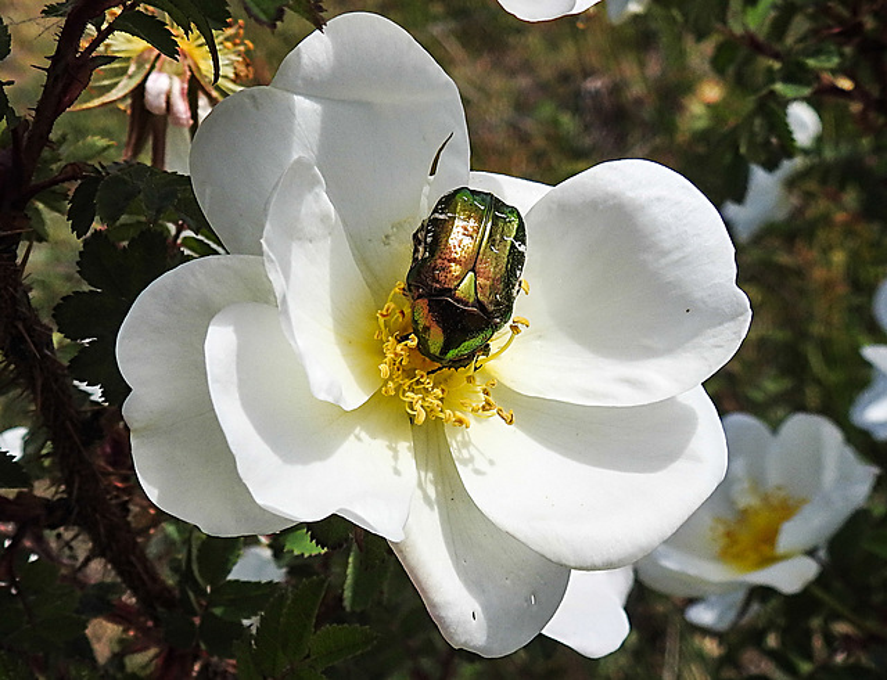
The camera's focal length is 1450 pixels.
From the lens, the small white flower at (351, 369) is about 0.140 meters away.
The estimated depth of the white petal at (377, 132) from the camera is 0.137 meters.
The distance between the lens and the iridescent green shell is 0.133 meters.
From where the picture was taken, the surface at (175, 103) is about 0.154 meters away.
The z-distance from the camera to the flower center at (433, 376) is 0.145 meters.
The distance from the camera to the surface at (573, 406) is 0.145 meters.
